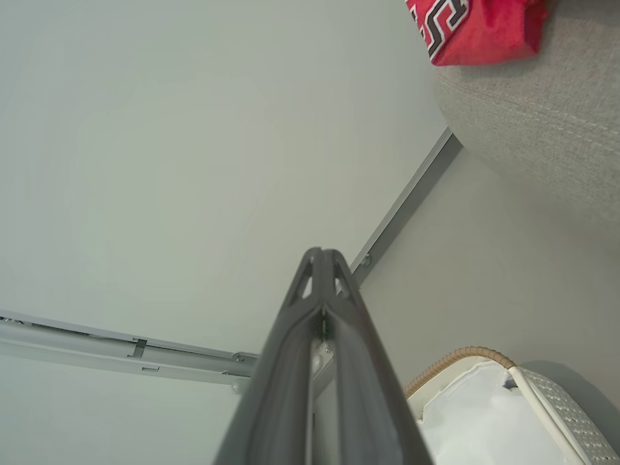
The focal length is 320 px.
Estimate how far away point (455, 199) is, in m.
0.669
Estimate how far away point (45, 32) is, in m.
0.447
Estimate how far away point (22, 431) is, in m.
0.523
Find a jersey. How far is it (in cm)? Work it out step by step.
Pixel: (468, 29)
Endpoints: (420, 33), (541, 33)
Size in pixels = 541 - 420 = 121 px
True size: about 8.1 cm
Distance from the camera = focal length * true size / size in pixels = 320 * 8.1 / 121 = 21.4 cm
